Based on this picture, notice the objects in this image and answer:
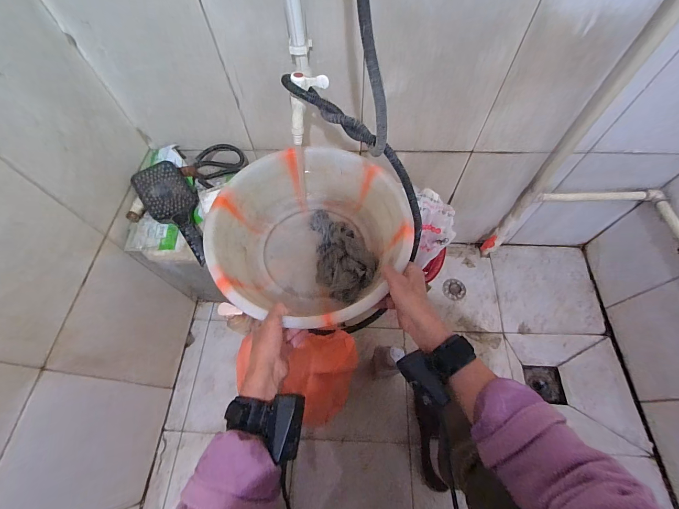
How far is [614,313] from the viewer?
853 millimetres

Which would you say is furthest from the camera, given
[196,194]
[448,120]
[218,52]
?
[196,194]

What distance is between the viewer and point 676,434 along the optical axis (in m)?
0.680

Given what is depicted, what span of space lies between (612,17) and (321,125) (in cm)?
48.1

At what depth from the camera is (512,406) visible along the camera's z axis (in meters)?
0.323

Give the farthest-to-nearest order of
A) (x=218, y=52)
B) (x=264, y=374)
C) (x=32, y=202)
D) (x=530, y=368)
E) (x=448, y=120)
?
(x=530, y=368), (x=448, y=120), (x=218, y=52), (x=32, y=202), (x=264, y=374)

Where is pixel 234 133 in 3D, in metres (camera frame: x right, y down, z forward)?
(-0.225, -0.259, 0.656)

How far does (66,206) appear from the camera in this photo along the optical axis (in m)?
0.505

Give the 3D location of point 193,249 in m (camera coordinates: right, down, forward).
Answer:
(-0.288, -0.010, 0.602)

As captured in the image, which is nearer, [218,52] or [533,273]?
[218,52]

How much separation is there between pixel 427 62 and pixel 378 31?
102 mm

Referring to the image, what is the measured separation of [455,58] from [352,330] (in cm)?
51.8

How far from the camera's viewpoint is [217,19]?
0.471 metres

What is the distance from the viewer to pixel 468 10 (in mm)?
449

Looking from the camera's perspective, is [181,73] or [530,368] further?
[530,368]

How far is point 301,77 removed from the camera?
45.4 cm

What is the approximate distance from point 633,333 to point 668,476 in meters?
0.317

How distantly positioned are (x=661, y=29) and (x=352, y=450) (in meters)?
0.959

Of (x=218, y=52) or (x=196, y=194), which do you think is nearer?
(x=218, y=52)

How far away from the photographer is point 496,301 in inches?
35.78

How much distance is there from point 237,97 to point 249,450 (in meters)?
0.579

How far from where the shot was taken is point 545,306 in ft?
2.926

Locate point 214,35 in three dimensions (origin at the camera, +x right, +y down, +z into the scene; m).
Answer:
(-0.202, -0.352, 0.492)
